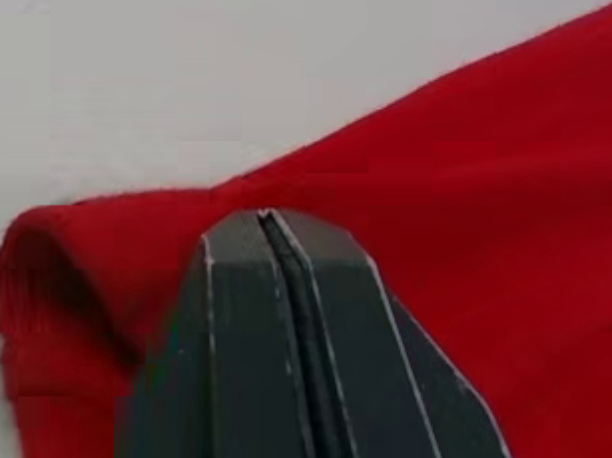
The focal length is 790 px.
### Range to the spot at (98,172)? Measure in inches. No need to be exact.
approximately 5 inches

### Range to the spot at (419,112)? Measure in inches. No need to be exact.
approximately 5 inches

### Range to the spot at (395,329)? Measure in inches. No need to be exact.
approximately 3 inches

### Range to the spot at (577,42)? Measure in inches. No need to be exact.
approximately 6 inches

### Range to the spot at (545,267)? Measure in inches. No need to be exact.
approximately 5 inches

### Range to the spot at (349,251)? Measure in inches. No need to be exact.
approximately 3 inches

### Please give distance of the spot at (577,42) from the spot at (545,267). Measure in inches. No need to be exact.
approximately 2 inches

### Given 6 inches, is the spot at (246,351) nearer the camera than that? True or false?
true

